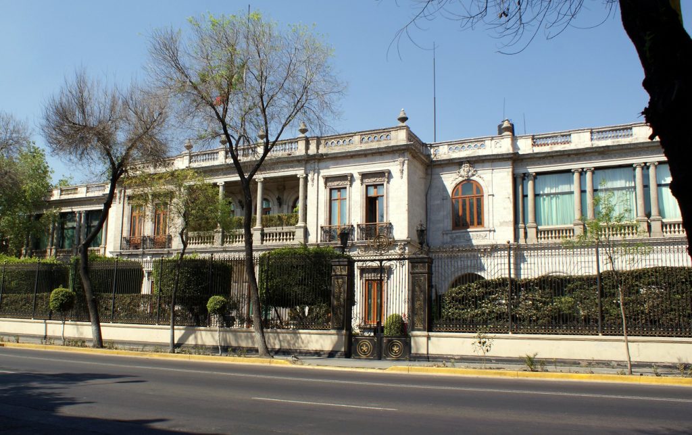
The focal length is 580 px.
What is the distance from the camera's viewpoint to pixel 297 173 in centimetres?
3238

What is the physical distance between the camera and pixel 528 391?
431 inches

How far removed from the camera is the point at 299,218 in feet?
105

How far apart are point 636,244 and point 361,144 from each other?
17580 mm

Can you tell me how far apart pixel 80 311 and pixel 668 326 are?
2176 cm

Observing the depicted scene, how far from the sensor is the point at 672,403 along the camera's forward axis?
9.26 meters

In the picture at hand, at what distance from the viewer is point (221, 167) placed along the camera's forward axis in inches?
1353

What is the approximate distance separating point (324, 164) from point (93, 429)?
25792 millimetres

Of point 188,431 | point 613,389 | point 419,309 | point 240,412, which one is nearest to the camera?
point 188,431

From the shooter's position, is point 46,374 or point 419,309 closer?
point 46,374

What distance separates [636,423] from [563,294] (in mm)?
9932

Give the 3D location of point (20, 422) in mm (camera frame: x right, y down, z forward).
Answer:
(-4034, 2543, 7184)

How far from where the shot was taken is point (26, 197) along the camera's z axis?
40.2 metres

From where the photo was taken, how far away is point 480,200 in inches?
1223

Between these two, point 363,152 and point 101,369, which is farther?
point 363,152

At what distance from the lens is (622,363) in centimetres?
1571

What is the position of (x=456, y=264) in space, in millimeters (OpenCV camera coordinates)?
(5038, 2142, 26422)

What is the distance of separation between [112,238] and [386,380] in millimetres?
31429

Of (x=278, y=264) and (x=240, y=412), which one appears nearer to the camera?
(x=240, y=412)

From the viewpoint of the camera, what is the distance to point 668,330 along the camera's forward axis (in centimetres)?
1561

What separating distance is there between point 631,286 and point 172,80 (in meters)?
15.6

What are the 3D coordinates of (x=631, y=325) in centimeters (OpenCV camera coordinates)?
(791, 299, 1606)

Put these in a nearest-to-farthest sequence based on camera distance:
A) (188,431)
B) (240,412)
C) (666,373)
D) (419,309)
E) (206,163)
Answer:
(188,431) → (240,412) → (666,373) → (419,309) → (206,163)
